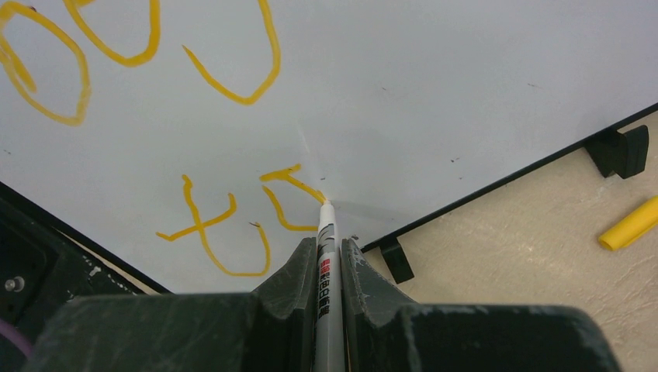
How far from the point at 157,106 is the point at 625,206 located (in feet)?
0.901

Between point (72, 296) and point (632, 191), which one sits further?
point (72, 296)

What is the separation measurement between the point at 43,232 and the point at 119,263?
165 mm

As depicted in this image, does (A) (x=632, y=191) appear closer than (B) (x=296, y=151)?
No

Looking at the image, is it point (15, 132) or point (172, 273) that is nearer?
point (15, 132)

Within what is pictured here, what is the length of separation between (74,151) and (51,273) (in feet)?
0.690

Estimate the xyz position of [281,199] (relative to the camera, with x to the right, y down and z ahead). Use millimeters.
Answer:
(-30, 5, 188)

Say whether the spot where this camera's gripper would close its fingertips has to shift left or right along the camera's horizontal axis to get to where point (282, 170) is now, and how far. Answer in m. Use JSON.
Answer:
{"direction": "left", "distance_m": 0.026}

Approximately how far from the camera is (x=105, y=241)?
18.0 cm

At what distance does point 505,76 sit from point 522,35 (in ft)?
0.064

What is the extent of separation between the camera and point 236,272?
21.3 centimetres

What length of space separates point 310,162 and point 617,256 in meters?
0.202

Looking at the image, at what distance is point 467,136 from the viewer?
0.187m

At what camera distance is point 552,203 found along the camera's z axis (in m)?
0.220

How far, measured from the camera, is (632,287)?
207mm

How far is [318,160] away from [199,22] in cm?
8.2

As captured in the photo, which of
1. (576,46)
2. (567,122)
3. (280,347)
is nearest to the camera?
(280,347)

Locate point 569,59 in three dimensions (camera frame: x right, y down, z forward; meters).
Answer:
(0.120, -0.068, 0.171)

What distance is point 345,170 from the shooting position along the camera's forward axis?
184mm

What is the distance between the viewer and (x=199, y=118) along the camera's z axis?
153mm

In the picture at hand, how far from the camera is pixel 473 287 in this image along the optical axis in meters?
0.225

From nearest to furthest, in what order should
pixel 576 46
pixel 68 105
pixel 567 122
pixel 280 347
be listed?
pixel 280 347 → pixel 68 105 → pixel 576 46 → pixel 567 122

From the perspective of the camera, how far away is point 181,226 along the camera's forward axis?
0.185m

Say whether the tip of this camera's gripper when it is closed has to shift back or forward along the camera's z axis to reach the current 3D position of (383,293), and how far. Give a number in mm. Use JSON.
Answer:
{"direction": "back", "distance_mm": 64}

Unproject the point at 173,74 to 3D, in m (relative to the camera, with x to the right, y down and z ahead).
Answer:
(-0.068, -0.049, 0.140)

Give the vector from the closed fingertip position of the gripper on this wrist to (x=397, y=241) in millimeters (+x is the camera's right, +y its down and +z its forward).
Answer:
(42, 7, 71)

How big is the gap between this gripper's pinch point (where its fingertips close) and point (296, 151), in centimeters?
5.5
